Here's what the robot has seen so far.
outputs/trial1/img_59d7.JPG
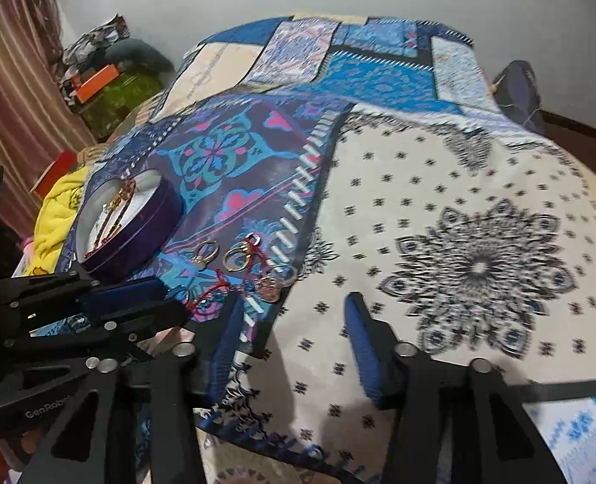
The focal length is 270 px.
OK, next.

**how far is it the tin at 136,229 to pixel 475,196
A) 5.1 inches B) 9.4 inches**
B)

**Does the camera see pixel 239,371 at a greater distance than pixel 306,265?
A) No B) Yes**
A)

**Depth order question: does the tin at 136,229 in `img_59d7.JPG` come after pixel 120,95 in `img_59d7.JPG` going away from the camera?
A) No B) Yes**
A)

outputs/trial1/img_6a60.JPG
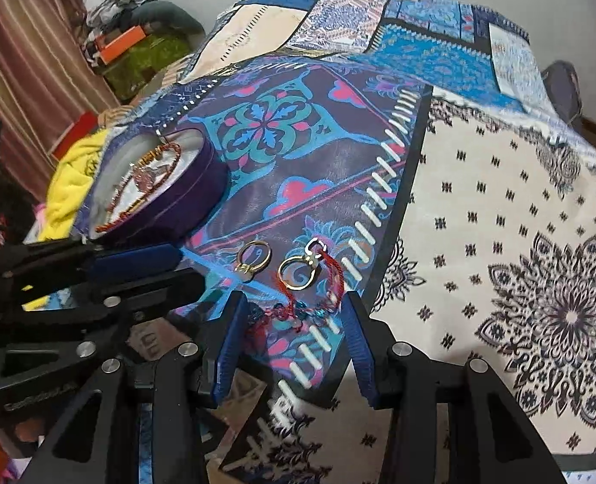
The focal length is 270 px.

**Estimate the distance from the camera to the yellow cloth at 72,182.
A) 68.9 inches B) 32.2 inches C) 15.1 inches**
C)

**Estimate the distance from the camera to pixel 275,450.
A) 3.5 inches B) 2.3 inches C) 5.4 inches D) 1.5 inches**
A)

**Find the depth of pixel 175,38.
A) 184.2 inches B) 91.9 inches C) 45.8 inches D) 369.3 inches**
C)

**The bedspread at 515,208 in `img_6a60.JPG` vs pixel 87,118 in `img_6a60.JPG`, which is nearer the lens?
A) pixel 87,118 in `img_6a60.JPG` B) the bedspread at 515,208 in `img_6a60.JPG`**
B)

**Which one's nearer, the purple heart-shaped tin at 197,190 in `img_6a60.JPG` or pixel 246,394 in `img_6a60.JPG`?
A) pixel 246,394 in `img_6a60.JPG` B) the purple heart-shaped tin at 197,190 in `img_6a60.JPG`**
A)

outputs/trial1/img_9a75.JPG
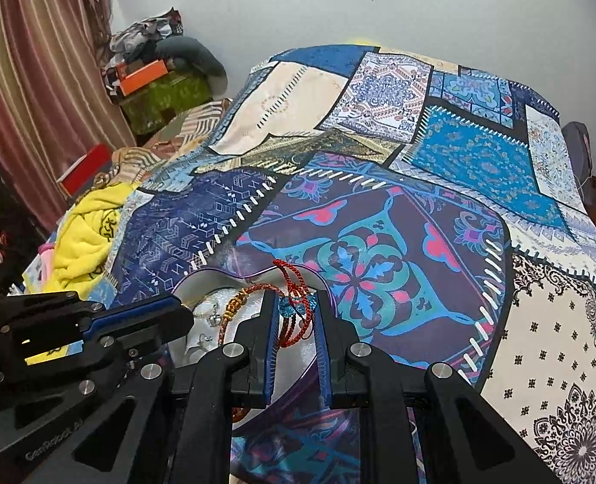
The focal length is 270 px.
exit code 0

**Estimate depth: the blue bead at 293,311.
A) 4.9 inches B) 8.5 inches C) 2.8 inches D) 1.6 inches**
A)

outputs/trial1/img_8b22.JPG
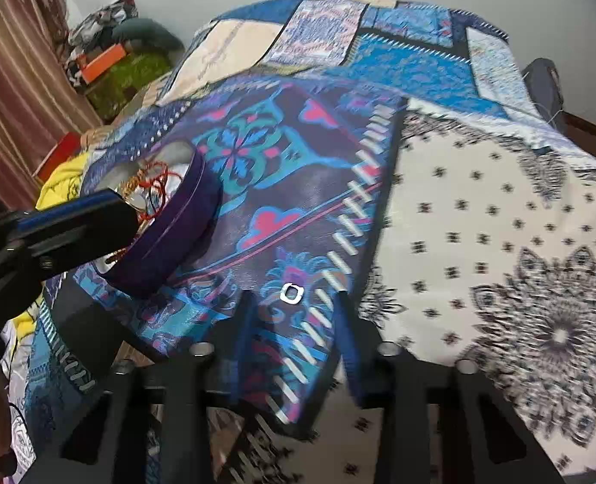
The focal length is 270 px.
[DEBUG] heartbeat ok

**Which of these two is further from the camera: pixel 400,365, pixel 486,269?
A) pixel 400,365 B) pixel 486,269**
B)

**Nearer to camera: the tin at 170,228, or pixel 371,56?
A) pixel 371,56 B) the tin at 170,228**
B)

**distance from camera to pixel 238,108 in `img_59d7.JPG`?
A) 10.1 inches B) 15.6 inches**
A)

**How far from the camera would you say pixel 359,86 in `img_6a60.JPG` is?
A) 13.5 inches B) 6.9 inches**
B)

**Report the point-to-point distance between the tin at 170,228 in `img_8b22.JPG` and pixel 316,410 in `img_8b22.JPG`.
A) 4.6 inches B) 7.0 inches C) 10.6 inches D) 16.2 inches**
A)

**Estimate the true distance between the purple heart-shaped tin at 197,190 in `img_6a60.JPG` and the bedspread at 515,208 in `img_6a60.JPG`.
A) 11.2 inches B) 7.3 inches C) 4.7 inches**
B)

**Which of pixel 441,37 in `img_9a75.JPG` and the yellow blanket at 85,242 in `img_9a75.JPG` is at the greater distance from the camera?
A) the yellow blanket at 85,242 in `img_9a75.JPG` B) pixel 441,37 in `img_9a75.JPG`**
B)

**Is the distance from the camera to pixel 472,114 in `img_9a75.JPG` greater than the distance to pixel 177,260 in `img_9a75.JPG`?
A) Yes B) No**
A)

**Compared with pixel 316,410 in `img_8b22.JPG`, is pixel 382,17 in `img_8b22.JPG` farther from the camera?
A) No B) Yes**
B)

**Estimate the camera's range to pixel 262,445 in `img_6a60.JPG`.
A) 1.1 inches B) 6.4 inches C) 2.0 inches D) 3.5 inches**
D)

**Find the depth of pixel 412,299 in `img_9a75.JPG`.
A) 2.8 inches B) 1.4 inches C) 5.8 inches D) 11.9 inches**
C)

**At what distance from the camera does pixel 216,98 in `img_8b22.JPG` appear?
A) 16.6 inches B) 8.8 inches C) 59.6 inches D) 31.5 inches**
B)

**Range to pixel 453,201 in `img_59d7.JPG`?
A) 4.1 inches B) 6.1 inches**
B)

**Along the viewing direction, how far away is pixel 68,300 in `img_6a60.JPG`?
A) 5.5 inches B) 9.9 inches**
A)

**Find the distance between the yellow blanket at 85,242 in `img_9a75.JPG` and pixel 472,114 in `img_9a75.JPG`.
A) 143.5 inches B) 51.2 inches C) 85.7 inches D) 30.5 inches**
D)

